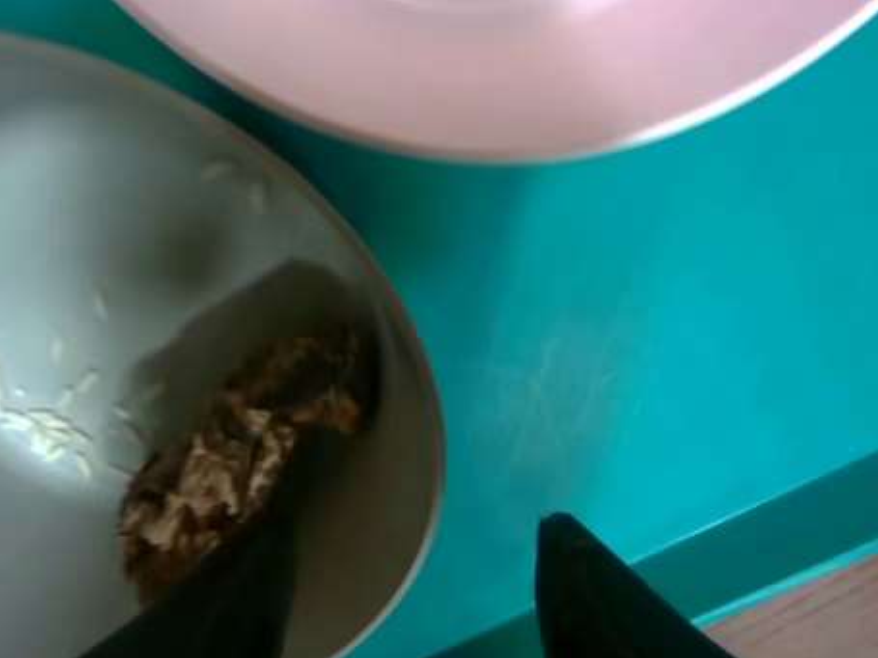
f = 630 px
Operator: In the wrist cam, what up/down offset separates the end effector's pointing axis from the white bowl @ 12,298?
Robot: Up: 0.8 inches
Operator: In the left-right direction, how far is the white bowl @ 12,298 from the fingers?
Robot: Left: 3.2 inches
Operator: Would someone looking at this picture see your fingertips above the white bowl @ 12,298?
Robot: No
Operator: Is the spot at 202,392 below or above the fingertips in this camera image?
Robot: Above
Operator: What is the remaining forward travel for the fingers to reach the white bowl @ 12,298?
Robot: 1.7 inches
